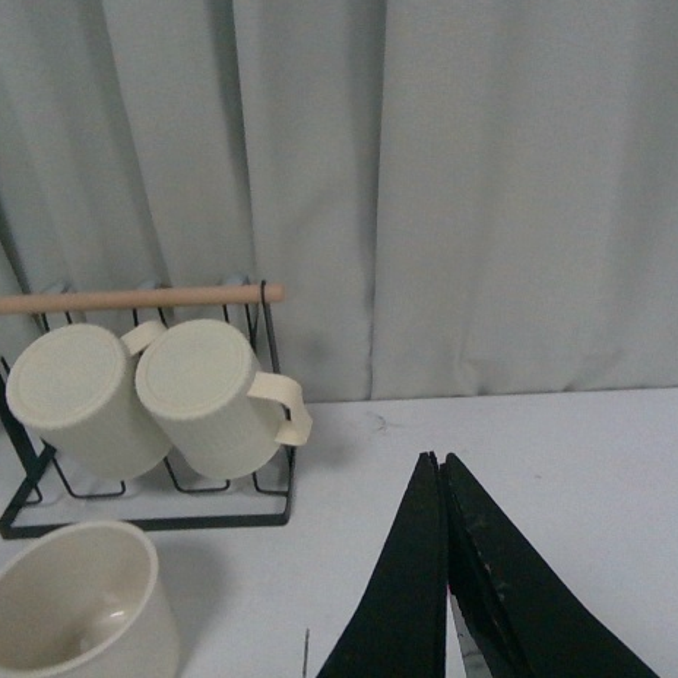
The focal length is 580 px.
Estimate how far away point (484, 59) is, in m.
0.38
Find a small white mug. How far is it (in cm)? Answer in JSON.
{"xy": [69, 385], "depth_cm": 35.6}
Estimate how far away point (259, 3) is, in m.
0.35
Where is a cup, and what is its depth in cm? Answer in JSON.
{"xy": [228, 414], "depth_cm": 35.8}
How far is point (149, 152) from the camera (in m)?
0.40
